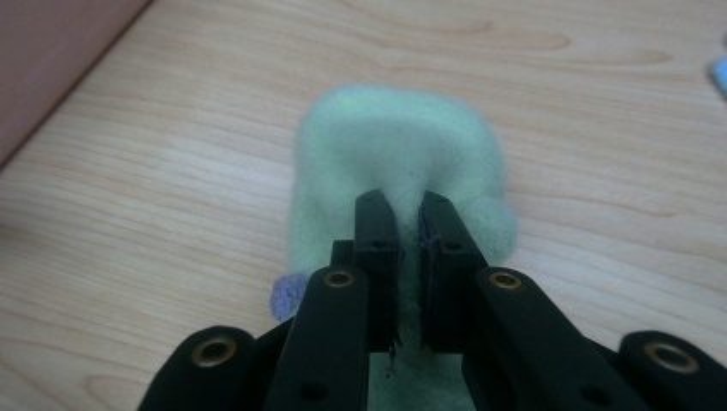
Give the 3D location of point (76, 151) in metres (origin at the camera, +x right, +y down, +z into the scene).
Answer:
(-0.142, -0.026, 0.183)

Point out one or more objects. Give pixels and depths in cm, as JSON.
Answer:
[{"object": "fleecy green glove", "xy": [395, 146], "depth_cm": 9.1}]

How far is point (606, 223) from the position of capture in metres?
0.16

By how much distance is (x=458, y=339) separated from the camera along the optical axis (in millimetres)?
75

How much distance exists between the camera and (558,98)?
7.32 inches

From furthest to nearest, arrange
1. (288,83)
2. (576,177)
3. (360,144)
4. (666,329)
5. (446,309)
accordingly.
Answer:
(288,83) → (576,177) → (666,329) → (360,144) → (446,309)

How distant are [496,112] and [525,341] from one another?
0.15 m

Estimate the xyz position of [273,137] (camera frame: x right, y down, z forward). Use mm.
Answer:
(-44, -33, 182)

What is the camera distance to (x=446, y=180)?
91mm

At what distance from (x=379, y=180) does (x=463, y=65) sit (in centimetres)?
13.5

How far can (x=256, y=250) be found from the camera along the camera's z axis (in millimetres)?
158

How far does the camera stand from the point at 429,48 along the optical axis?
0.667 ft

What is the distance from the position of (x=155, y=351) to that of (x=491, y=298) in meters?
0.14

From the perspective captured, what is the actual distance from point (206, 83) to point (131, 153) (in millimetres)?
53

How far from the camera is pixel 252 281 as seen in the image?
0.15 m

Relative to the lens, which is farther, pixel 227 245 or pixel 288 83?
pixel 288 83

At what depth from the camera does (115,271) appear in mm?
156

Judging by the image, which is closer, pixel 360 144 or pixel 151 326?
pixel 360 144
